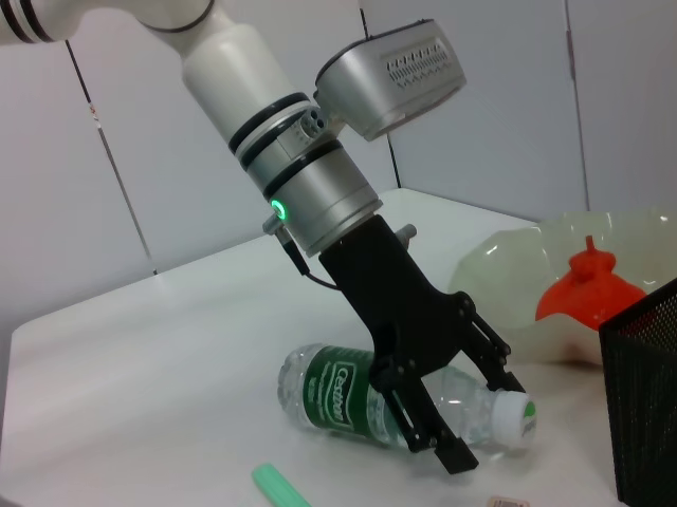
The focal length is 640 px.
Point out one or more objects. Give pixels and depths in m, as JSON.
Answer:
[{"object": "bottle", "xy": [349, 396], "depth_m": 0.416}]

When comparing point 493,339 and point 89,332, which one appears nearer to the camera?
point 493,339

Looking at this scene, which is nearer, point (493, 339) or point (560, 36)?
point (493, 339)

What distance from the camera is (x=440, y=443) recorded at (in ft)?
1.11

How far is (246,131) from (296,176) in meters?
0.04

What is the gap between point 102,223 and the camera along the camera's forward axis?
87.7cm

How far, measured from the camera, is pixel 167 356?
64.8 cm

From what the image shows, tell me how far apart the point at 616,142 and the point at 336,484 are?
1.342ft

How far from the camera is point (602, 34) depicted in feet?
1.88

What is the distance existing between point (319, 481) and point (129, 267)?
58.1cm

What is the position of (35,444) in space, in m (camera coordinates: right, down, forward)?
(-0.264, 0.161, 0.550)

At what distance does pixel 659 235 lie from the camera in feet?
1.79

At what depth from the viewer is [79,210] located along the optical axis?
0.86 metres

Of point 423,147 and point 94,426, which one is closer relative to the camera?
point 94,426

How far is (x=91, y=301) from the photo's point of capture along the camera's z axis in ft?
2.83

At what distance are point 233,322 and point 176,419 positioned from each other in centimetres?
16.9

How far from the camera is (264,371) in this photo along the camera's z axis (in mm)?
573

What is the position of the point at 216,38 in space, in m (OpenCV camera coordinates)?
(-0.074, -0.124, 0.369)
